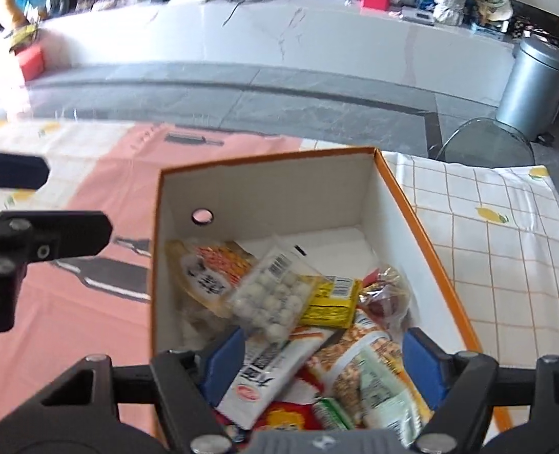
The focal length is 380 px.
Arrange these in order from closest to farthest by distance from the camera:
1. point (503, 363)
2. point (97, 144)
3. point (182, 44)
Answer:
1. point (503, 363)
2. point (97, 144)
3. point (182, 44)

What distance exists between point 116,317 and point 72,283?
3.21 inches

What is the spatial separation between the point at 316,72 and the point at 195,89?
1.777ft

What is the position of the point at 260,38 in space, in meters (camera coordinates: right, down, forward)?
(-0.104, -0.845, 1.583)

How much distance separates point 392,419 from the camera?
0.804 ft

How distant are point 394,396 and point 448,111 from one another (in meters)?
1.479

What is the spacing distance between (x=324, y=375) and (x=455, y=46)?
1.575 meters

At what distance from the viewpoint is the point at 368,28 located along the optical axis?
1.445 meters

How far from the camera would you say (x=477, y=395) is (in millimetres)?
66

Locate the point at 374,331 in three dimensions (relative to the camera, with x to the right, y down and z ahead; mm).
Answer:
(77, 87, 302)

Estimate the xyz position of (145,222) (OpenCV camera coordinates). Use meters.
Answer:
(-0.166, -0.007, 0.458)

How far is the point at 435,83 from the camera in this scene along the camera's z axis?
1.534 m

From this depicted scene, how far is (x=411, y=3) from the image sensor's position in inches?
59.60

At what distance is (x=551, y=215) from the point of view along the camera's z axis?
459mm

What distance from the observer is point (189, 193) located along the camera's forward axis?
36.3cm

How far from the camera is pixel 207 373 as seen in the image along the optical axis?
0.095 m

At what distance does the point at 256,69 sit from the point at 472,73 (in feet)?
3.193

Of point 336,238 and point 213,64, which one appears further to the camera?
point 213,64

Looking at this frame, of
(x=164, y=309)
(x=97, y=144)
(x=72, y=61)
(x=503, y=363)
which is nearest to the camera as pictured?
(x=164, y=309)

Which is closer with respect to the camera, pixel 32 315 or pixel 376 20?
pixel 32 315

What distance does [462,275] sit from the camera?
395 millimetres

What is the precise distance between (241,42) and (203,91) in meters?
0.319

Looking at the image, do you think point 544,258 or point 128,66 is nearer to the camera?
point 544,258
